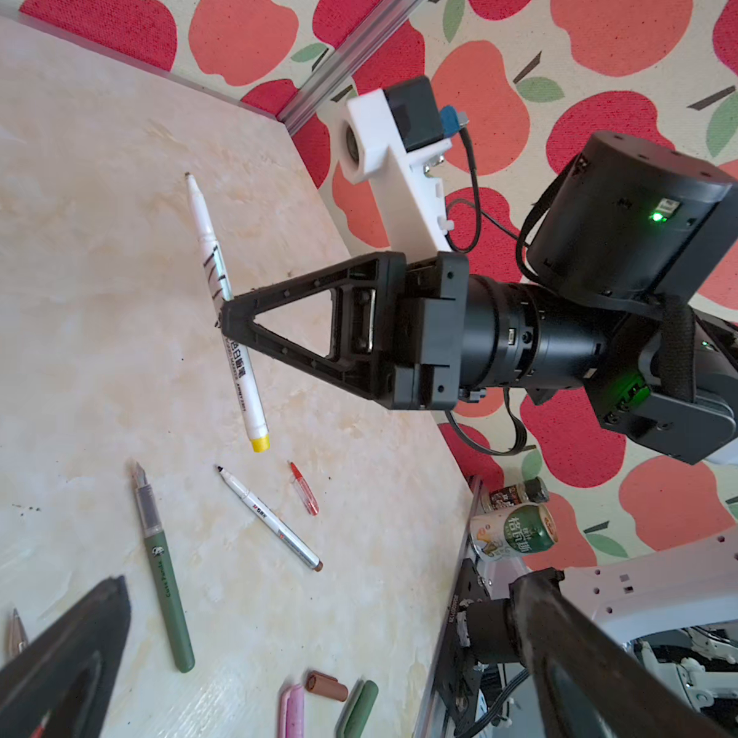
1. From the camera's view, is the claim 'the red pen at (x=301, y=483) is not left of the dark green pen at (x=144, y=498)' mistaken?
No
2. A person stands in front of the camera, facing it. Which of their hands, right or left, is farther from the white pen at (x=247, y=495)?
Left
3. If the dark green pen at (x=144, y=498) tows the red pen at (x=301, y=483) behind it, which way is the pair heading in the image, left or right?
Left
